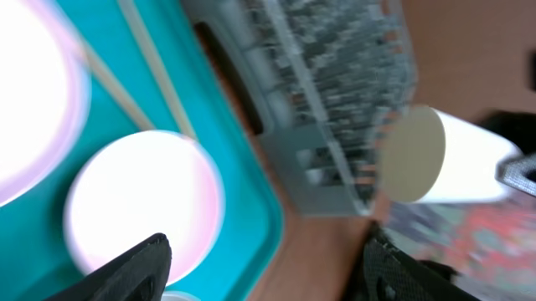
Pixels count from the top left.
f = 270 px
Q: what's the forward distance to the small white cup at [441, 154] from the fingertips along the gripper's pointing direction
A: Still 8.4 cm.
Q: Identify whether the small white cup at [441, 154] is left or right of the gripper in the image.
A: Pretty sure it's right.
